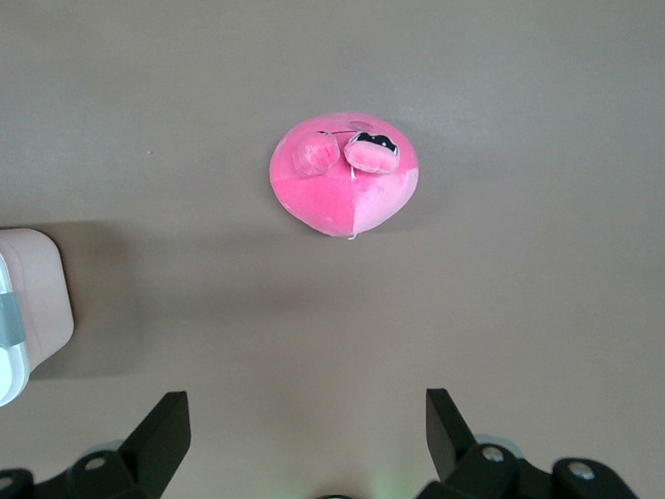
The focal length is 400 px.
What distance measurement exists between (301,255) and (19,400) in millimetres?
546

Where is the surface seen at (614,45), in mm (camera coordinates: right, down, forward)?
(377, -277, 537)

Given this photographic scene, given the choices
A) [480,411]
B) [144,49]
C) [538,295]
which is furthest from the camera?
[480,411]

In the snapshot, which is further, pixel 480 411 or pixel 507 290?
pixel 480 411

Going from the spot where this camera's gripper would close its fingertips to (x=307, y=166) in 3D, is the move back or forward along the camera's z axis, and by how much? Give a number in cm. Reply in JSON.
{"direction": "forward", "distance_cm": 24.5}

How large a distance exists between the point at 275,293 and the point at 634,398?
1.950ft

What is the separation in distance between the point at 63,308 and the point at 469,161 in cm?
64.4

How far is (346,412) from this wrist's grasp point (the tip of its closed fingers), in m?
0.54

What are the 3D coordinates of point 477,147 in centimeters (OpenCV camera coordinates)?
(20.2, -14.8, 56.9)

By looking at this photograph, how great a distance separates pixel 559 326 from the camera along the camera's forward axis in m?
0.62

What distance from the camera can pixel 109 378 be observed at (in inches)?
25.98

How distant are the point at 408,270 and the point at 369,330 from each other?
112mm

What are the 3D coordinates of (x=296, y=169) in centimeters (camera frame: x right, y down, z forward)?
(-4.1, -8.7, 43.1)

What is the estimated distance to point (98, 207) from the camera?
23.78 inches

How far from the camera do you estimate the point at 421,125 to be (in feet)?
1.86

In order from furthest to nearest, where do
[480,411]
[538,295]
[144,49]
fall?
[480,411]
[538,295]
[144,49]

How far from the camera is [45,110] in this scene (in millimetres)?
578

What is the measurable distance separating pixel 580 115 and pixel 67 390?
90.3 cm

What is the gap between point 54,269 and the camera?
592 millimetres

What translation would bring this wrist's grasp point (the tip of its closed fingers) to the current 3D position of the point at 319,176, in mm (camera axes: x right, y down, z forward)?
(-6, -141, 272)

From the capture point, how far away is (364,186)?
44.2cm

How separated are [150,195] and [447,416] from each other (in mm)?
582

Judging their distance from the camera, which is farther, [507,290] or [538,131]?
[507,290]

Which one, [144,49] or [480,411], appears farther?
[480,411]

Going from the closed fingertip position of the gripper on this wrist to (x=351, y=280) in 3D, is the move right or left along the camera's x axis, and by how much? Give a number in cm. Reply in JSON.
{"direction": "right", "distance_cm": 3.6}

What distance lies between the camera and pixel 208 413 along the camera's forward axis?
66.7cm

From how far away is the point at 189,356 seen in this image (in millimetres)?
647
